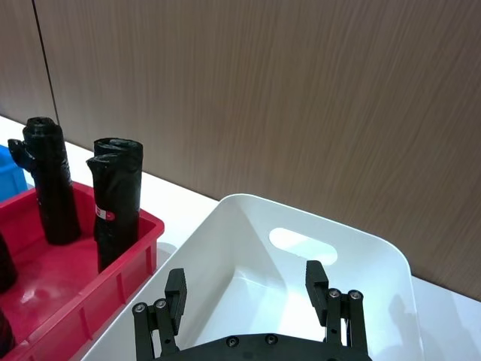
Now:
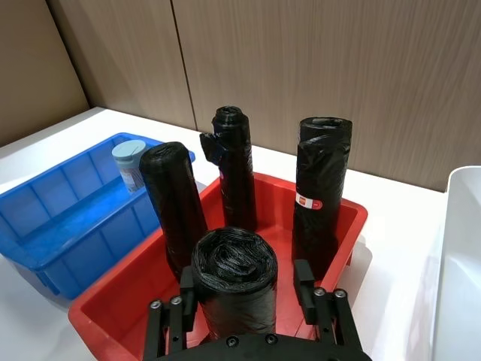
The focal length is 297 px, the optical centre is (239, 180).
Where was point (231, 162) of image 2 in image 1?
[43, 171]
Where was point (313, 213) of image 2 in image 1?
[106, 224]
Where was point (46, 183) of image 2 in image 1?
out of view
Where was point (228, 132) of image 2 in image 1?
[37, 142]
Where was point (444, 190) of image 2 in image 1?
hidden
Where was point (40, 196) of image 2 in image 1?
out of view
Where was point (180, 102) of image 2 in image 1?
[44, 107]
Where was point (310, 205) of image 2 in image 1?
[104, 216]
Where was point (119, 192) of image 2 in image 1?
out of view
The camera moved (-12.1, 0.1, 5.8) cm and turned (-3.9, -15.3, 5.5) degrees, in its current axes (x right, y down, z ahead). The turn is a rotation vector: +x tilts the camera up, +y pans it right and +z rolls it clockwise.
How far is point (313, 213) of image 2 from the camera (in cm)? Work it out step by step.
Same point in image 1: (106, 224)
Lens distortion: small
With the camera's turn undone = (106, 224) rotated by (3.9, 15.3, -5.5) degrees = (197, 209)
Parallax in x = 197 − 313 = -116 px
Pixels from centre = 197 − 239 = -42 px
Depth = (focal length × move right − pixels from centre × move ahead) ÷ parallax = (297 × (-12.1) − (-42) × 5.8) ÷ (-116) = (-3593.7 − (-243.6)) ÷ (-116) = -3350.1 ÷ (-116) = 28.9 cm
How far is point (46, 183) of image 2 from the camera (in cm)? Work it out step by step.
Same point in image 1: out of view, so can't triangulate
Depth ≈ 42.5 cm
